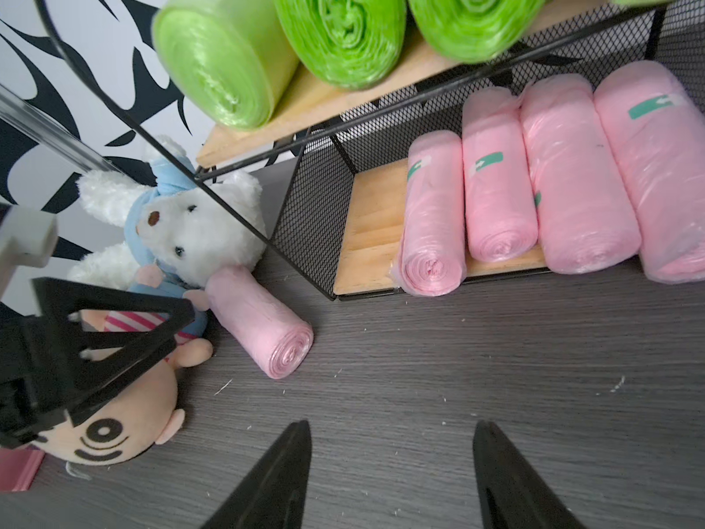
Prompt: Shift the hand to face the lime green plastic trash-bag roll @ (228, 59): how much over and up or down?
Response: 69 millimeters to the left / 104 millimeters up.

Prompt: Which direction along each gripper axis, and how far, to get the fingertips on the pale pink roll @ (590, 236)?
Response: 109 millimeters to the right / 27 millimeters up / 96 millimeters forward.

Prompt: How much farther forward along the tool axis is the lime green plastic trash-bag roll @ (228, 59) than the fingertips?
Response: 79 millimeters.

